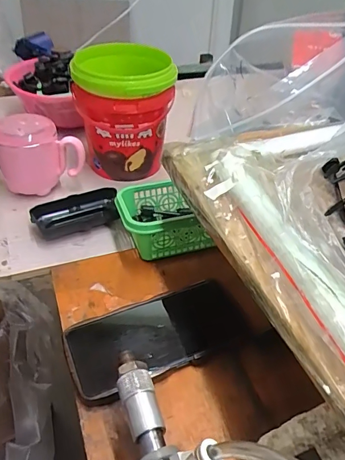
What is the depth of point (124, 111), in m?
0.515
